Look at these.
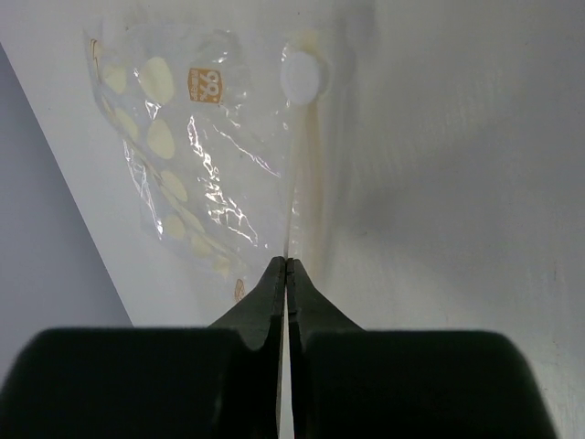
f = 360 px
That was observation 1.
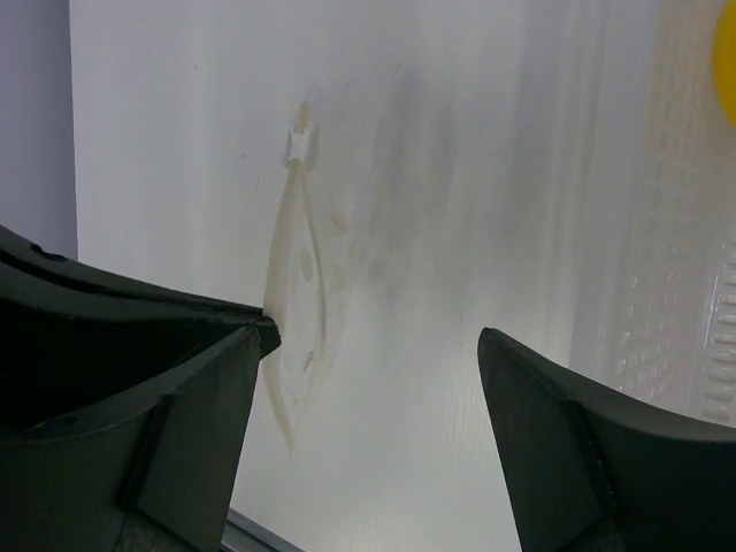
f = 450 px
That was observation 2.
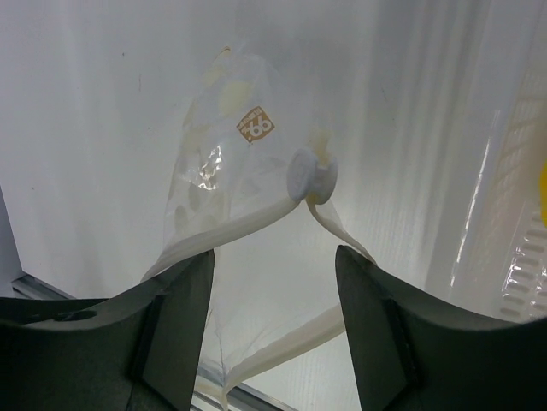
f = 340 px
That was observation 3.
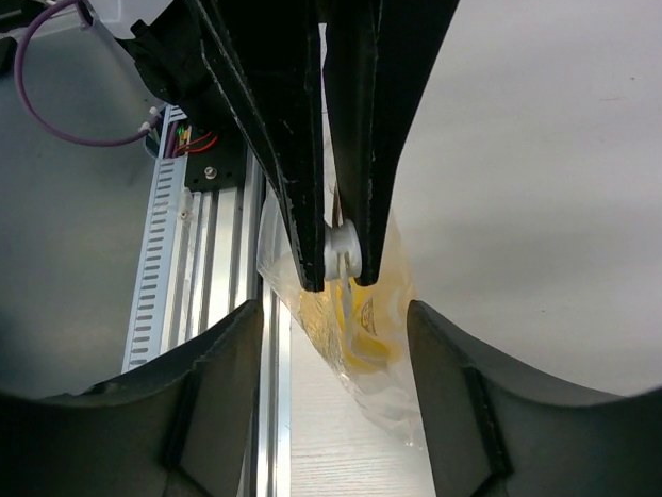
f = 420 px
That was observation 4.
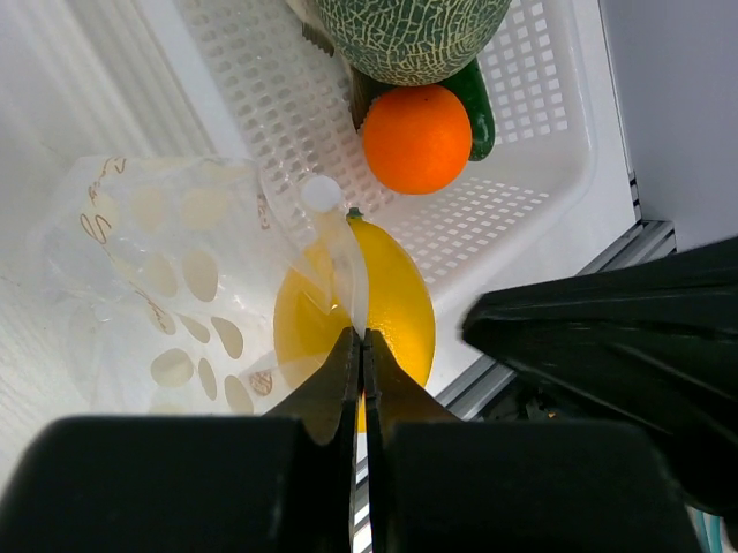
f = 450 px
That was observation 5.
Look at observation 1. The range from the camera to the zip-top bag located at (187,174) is 216 millimeters.
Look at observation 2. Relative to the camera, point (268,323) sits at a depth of 169 millimeters.
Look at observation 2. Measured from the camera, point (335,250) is 342 millimeters away.
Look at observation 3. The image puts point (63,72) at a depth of 365 millimeters.
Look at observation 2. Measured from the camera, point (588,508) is 76 millimeters away.
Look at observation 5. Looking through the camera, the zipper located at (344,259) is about 152 millimeters away.
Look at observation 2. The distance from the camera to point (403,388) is 320 millimeters.
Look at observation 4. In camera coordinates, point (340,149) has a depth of 108 millimeters.
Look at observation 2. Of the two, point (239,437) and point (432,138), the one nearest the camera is point (239,437).
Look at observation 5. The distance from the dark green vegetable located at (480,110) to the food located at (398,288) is 234 millimeters.
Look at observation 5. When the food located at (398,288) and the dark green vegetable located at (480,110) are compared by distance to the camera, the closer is the food.
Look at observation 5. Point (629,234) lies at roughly 597 millimeters from the camera.
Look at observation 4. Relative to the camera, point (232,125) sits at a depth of 474 millimeters.
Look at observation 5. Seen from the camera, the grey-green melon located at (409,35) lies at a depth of 232 millimeters.
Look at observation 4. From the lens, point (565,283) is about 331 millimeters away.
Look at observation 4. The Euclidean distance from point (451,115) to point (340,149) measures 353 millimeters.
